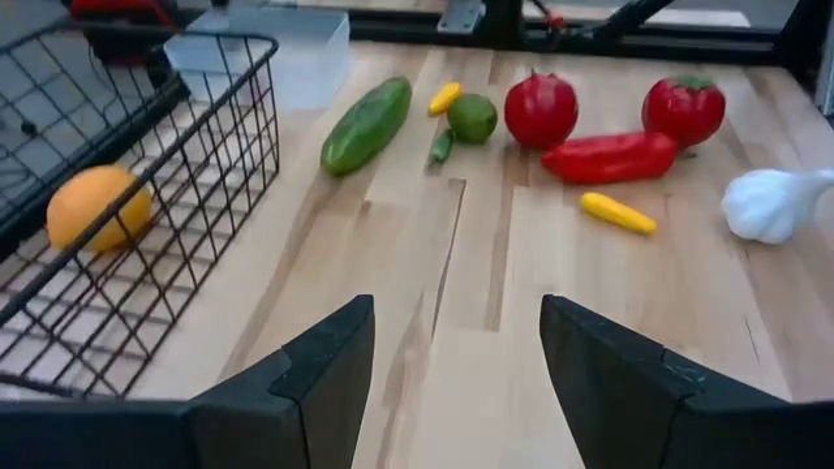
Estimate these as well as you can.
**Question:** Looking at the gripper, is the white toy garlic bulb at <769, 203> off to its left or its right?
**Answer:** right

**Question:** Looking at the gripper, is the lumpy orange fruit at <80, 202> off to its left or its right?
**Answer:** left

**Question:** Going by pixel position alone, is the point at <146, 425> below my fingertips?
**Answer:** yes

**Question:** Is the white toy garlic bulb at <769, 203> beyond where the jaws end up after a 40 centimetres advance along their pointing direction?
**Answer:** no

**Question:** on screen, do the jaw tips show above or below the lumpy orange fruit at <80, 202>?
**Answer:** below

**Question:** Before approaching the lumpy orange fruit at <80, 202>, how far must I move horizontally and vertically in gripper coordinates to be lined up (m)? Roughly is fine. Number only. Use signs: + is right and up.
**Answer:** (-0.27, -0.03)

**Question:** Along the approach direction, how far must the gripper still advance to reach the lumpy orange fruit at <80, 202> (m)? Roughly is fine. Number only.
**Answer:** 0.21

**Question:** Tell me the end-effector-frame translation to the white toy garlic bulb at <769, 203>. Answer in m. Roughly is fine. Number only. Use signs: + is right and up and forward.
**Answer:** (0.25, -0.03, 0.21)

